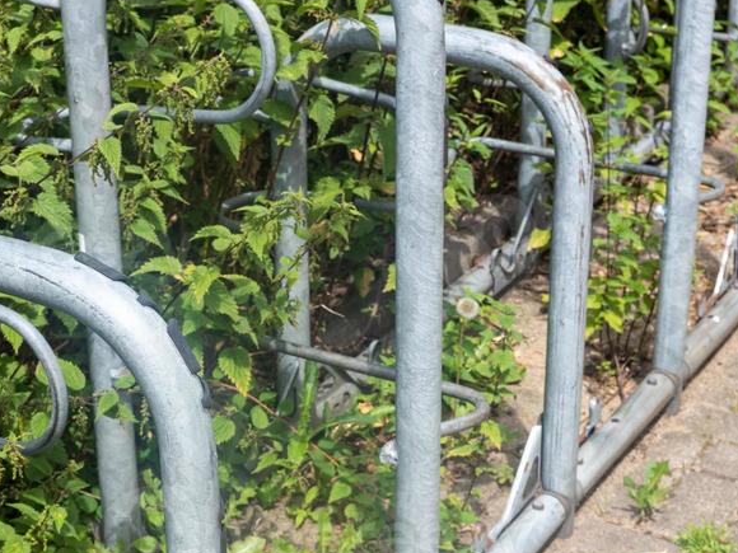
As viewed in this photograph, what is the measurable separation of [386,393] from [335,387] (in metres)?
0.12

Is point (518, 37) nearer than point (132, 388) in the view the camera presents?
No

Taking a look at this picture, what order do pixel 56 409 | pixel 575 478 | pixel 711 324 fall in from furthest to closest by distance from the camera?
pixel 711 324 → pixel 575 478 → pixel 56 409

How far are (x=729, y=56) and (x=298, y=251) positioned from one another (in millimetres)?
2611

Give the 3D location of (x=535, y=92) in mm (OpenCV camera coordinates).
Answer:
(312, -348, 3358)

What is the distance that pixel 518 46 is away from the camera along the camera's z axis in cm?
337

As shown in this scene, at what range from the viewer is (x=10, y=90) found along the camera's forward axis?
310 centimetres

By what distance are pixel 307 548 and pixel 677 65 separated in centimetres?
137

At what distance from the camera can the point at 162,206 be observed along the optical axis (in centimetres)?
327

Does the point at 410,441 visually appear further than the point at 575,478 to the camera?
No

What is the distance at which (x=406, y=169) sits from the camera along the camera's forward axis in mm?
2838

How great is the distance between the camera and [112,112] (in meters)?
2.90

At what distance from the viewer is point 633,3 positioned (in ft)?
15.9

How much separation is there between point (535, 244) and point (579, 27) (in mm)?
869

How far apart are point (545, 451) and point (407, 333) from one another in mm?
849

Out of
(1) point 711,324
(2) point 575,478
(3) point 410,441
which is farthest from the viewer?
(1) point 711,324

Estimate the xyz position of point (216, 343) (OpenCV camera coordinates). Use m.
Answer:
(-0.30, 0.13, 3.44)

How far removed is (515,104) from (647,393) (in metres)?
1.19

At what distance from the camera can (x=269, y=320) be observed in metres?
3.36

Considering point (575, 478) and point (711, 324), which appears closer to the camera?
point (575, 478)

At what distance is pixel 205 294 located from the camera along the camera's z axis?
314 centimetres

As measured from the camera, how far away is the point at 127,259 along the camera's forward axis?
3.17m

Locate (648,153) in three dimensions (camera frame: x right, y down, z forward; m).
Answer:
(0.79, -0.35, 5.06)
